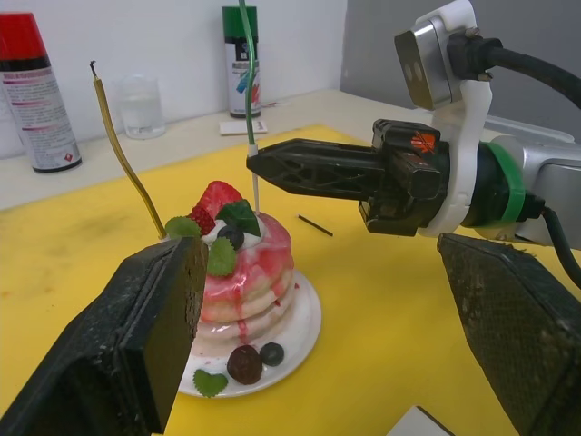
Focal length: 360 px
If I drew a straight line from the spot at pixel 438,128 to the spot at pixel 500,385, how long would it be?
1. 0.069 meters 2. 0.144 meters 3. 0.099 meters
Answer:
2
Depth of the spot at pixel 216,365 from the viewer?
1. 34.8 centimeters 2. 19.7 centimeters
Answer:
2
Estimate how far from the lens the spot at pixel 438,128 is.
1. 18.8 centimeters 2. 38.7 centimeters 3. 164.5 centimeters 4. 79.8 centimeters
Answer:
1
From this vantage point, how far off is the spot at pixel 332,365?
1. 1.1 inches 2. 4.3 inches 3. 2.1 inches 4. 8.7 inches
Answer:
4
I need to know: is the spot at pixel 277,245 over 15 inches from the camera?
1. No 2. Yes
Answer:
1
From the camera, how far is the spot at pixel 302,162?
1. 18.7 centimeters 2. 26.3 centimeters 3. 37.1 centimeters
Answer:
1
